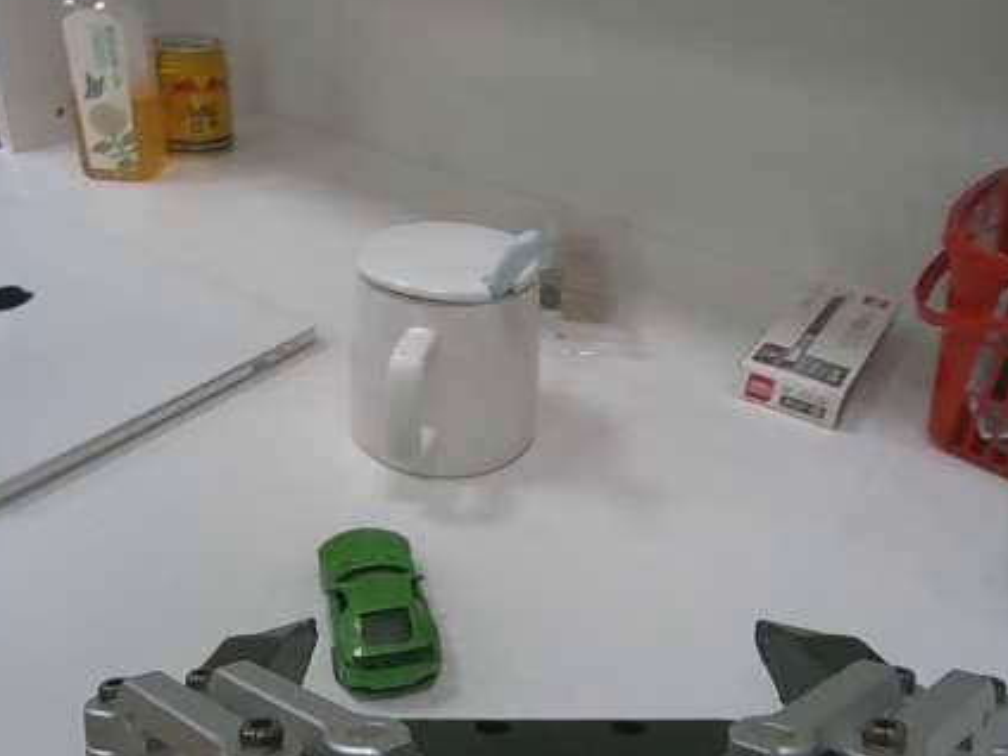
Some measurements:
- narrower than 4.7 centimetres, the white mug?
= No.
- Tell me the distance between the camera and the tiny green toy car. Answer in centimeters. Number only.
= 32.4
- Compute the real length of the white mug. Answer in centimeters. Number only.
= 12.2
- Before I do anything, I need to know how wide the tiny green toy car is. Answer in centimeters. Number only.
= 3.6
